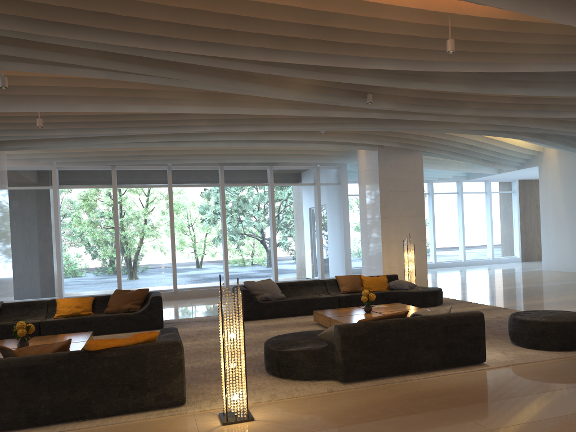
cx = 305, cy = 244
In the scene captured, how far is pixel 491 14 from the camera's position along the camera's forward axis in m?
5.81

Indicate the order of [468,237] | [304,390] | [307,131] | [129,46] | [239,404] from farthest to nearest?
[468,237], [307,131], [129,46], [304,390], [239,404]

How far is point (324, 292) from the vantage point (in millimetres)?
9956

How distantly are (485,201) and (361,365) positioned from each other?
699 inches

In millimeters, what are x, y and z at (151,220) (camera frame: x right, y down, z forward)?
(-4062, -635, 13186)

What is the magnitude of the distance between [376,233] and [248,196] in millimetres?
3833

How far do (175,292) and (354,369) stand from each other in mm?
9172

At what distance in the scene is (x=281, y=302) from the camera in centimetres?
909

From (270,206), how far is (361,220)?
8.67 ft

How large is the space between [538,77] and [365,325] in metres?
5.14

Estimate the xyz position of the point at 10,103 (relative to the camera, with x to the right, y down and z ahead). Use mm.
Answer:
(-4316, -2068, 7315)

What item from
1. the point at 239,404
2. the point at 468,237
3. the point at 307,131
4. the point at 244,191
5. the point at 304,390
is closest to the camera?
the point at 239,404

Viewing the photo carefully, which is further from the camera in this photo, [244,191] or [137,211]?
[244,191]

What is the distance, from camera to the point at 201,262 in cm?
1357

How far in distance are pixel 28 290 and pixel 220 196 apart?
5312 millimetres

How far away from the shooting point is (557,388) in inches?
177

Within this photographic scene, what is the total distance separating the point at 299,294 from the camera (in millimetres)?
9795

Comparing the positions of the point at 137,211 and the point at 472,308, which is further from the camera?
the point at 137,211

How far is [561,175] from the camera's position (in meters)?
15.8

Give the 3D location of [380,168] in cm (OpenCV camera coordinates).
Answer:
(185, -188, 1227)

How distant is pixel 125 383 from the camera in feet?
13.9

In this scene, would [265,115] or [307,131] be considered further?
[307,131]

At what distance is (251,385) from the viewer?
16.4 feet
